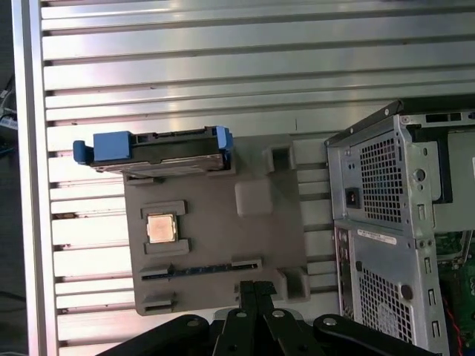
The estimated width of the small silver chip is 0.035 metres.
The distance between the lens and the small silver chip is 0.353 metres.
